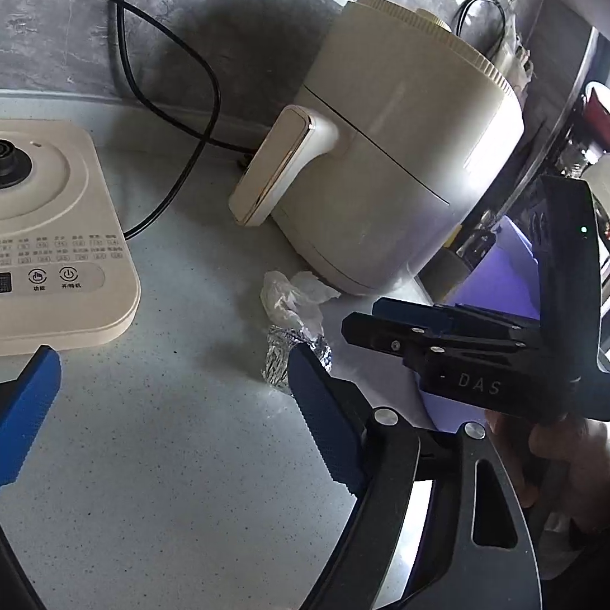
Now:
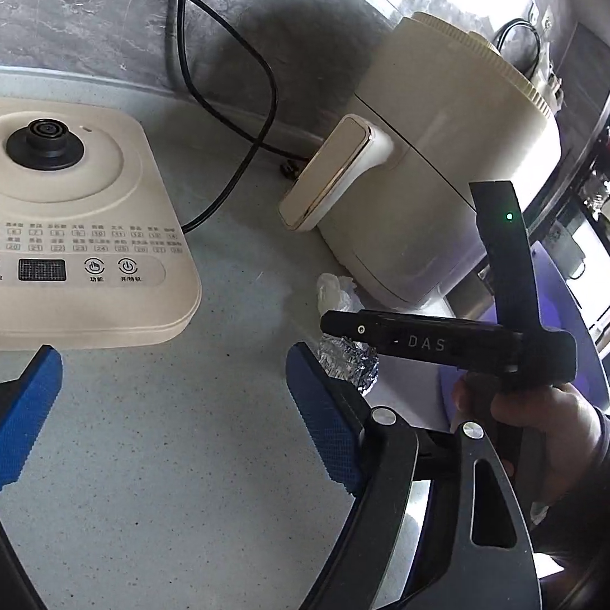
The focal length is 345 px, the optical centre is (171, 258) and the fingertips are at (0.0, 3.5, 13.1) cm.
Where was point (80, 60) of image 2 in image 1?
[29, 77]
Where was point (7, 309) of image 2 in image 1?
out of view
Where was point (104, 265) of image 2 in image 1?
[46, 274]
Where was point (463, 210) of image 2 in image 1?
[418, 191]
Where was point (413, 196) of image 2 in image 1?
[364, 182]
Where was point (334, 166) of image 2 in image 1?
[277, 158]
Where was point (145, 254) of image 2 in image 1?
[85, 261]
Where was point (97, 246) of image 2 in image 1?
[41, 257]
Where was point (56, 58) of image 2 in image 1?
[6, 78]
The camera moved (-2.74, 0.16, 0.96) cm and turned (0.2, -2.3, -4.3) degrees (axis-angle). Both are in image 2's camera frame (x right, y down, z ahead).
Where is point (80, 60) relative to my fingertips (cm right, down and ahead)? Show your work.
Match in image 1: (29, 77)
Lens distortion: too large to triangulate
Estimated depth ≈ 26.5 cm
Right of the camera ≈ -8.1 cm
Down from the camera ≈ -17.7 cm
Offset = (right, down, depth) − fingertips = (-8.1, -17.7, 26.5) − (0.0, 3.5, 13.1) = (-8.1, -21.2, 13.4) cm
Would closing now pinch that exact spot? no
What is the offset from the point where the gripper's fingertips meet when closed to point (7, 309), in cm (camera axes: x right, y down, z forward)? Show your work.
Match in image 1: out of view, so can't triangulate
Estimated depth ≈ 13.9 cm
Right of the camera ≈ -7.2 cm
Down from the camera ≈ 2.3 cm
Offset = (right, down, depth) − fingertips = (-7.2, 2.3, 13.9) − (0.0, 3.5, 13.1) = (-7.2, -1.2, 0.8) cm
Would closing now pinch that exact spot? no
